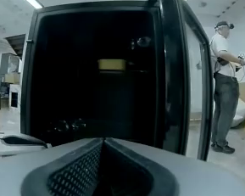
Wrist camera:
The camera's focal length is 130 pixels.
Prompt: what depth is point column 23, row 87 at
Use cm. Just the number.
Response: 28.5

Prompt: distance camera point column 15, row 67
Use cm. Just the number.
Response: 383.8

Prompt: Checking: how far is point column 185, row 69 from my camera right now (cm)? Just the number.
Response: 23.5

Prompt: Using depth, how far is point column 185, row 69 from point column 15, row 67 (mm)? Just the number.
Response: 5619

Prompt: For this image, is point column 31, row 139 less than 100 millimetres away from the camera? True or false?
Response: False

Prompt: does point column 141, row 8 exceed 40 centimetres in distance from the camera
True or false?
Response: False

